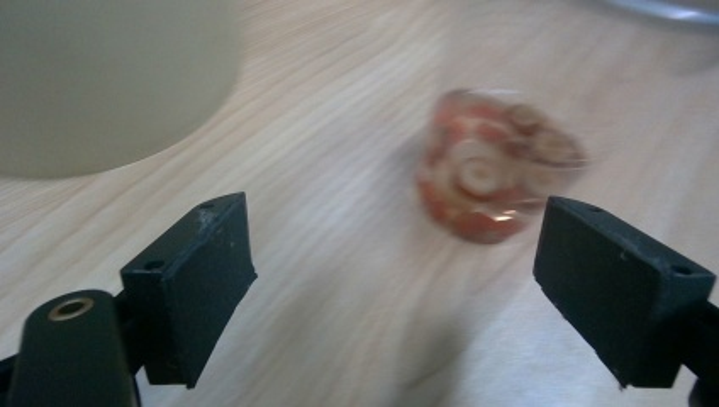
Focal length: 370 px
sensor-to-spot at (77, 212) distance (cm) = 13
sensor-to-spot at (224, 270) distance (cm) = 8
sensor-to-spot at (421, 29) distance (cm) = 21
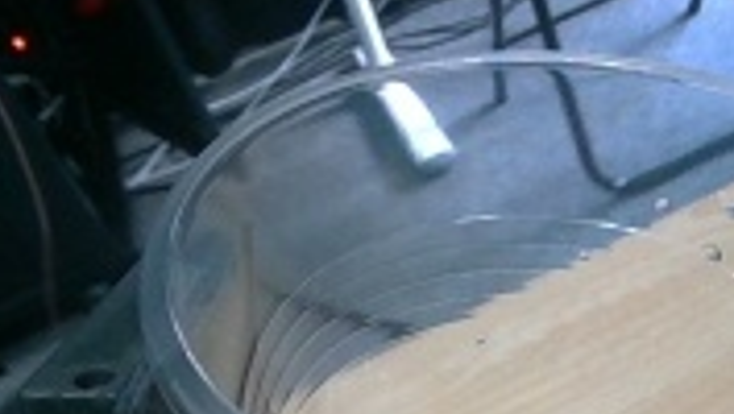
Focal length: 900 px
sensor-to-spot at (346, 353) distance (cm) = 13
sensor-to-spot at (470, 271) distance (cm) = 14
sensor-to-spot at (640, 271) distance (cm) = 13
